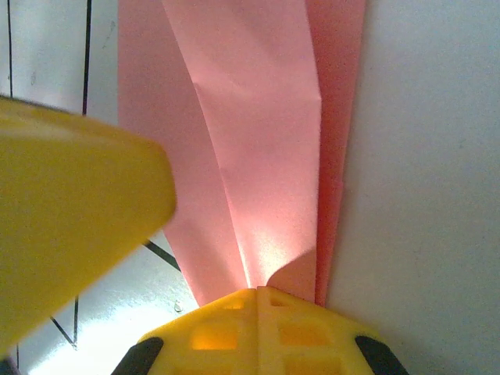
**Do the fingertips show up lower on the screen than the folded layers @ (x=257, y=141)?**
Yep.

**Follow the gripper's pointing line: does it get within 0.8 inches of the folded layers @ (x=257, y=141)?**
nope

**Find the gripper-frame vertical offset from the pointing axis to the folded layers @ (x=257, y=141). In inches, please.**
For the arm to point straight at the folded layers @ (x=257, y=141), its up/down shift in the gripper's frame is 1.8 inches up.

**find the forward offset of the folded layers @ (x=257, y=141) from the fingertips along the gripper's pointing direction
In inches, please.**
Along the tool axis, the folded layers @ (x=257, y=141) sit beyond the tool tip by 0.6 inches.

